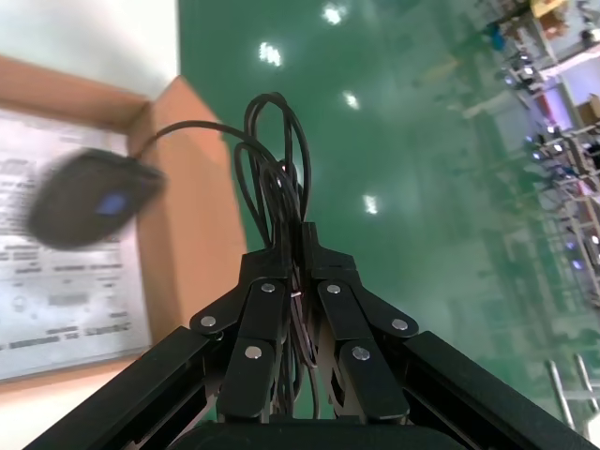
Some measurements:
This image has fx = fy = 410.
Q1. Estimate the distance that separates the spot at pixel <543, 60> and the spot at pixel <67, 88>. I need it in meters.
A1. 5.109 m

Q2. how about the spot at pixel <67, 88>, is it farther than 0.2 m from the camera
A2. yes

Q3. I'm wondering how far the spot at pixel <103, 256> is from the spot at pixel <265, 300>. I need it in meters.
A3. 0.272 m

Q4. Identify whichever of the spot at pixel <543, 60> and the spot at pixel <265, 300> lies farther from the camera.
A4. the spot at pixel <543, 60>

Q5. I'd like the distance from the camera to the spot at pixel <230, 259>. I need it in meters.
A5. 0.413 m

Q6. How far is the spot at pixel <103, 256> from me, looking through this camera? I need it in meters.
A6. 0.330 m

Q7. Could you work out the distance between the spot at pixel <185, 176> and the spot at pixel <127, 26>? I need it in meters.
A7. 0.190 m

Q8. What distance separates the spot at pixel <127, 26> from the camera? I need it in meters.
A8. 0.425 m

